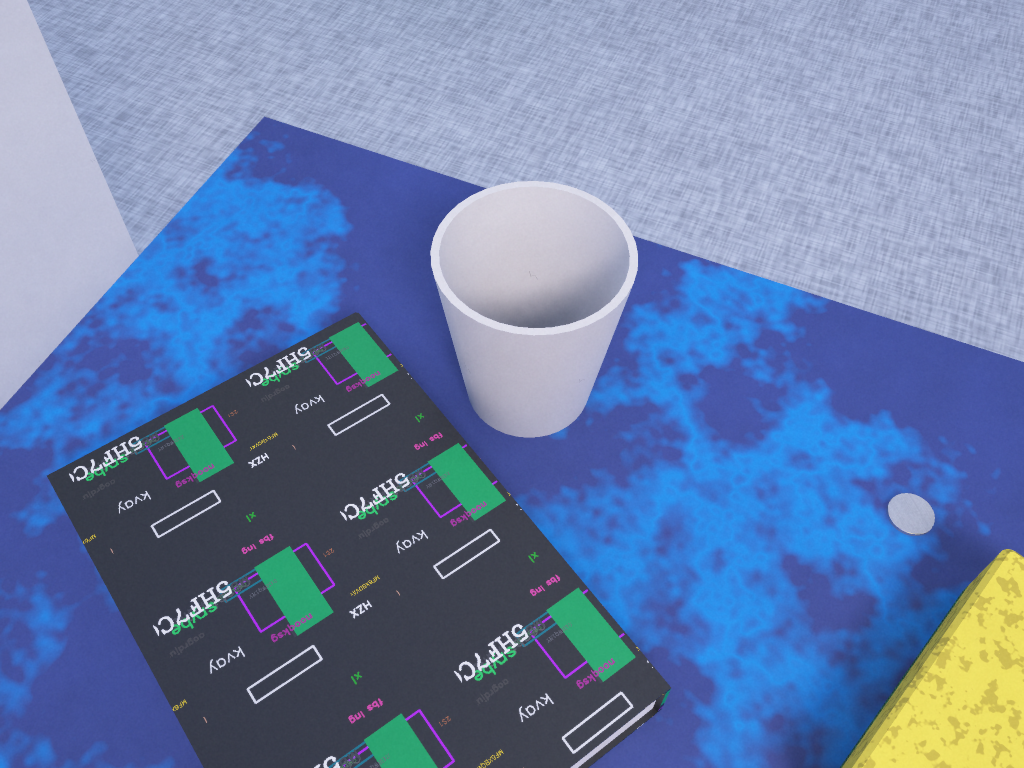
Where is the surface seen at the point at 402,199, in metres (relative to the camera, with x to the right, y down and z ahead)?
(-0.053, -0.090, 0.477)

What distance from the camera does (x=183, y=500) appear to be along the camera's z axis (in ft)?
1.16

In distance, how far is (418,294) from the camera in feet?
1.45

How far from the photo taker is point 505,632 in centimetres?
32.7

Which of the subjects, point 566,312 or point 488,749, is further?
point 566,312

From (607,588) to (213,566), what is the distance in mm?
141

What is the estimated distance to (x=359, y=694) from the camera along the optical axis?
314 millimetres

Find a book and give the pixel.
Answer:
(348, 579)

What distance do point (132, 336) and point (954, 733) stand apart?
351 mm

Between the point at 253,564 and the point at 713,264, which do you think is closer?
the point at 253,564

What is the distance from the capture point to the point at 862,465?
394 millimetres

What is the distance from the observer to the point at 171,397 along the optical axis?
0.41m

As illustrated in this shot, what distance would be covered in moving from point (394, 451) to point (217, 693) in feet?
0.34

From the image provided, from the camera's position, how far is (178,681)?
316 millimetres

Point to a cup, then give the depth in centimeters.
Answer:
(532, 283), 40.2 centimeters

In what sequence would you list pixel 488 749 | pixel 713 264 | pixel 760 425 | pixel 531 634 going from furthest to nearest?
1. pixel 713 264
2. pixel 760 425
3. pixel 531 634
4. pixel 488 749

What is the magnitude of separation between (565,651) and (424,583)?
5.3cm

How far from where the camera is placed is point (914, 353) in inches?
16.82

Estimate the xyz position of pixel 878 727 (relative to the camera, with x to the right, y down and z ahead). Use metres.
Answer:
(0.114, 0.106, 0.303)
